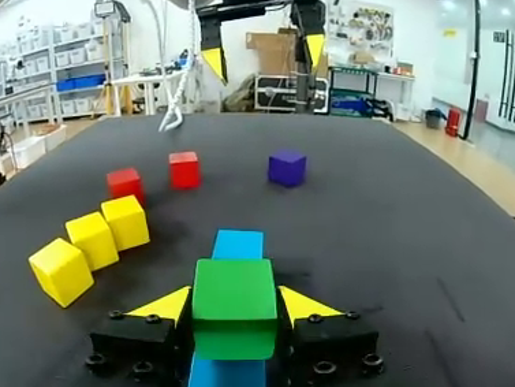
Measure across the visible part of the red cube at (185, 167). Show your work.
Real span ≈ 3.9 cm
Edge pixels: (185, 152), (185, 188)
Apparent span = 188 - 152 = 36 px
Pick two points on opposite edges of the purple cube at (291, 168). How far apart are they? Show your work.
Real span ≈ 4.0 cm
Edge pixels: (269, 168), (305, 168)
Apparent span = 305 - 269 = 36 px
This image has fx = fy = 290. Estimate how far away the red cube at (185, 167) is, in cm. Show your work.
Depth = focal length × real span / apparent span = 290 × 3.9 / 36 = 31.4 cm
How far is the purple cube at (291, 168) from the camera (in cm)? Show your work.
Depth = focal length × real span / apparent span = 290 × 4.0 / 36 = 32.2 cm
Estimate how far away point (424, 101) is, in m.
4.124
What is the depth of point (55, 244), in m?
0.164
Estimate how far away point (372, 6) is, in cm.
355.9
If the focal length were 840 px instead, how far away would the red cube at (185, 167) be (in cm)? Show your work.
Depth = focal length × real span / apparent span = 840 × 3.9 / 36 = 91.0 cm
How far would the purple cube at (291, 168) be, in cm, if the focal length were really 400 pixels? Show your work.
Depth = focal length × real span / apparent span = 400 × 4.0 / 36 = 44.4 cm
